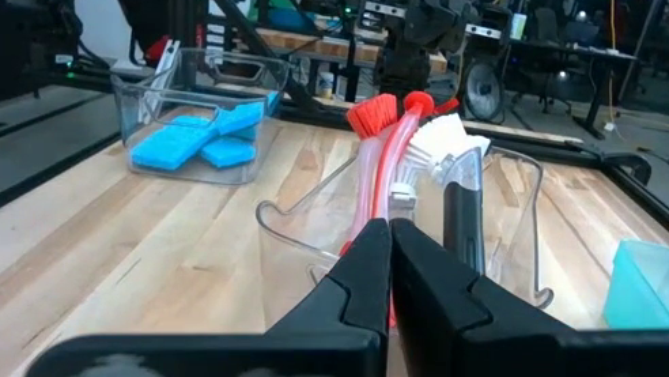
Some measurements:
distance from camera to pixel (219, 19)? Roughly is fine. around 75 cm
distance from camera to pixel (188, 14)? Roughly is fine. around 70 cm
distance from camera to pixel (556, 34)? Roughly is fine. around 402 cm
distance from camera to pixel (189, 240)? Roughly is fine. around 41 cm
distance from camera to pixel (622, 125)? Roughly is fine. around 427 cm
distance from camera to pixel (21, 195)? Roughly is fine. around 44 cm
